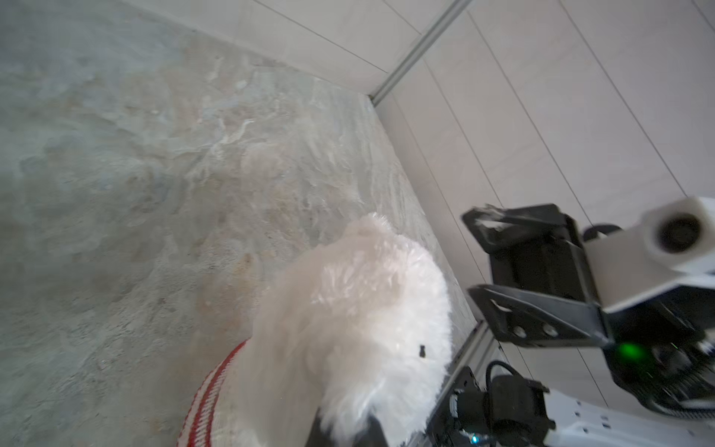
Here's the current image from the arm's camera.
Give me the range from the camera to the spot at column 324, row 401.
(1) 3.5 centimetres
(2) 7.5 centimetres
2
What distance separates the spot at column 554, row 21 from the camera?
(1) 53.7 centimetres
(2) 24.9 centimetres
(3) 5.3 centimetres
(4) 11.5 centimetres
1
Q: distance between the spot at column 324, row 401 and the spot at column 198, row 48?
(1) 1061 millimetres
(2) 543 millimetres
2
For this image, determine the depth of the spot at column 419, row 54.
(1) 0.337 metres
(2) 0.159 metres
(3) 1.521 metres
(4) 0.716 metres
4
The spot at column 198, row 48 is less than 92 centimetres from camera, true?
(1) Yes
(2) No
1
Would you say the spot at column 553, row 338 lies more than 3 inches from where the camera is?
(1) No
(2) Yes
2
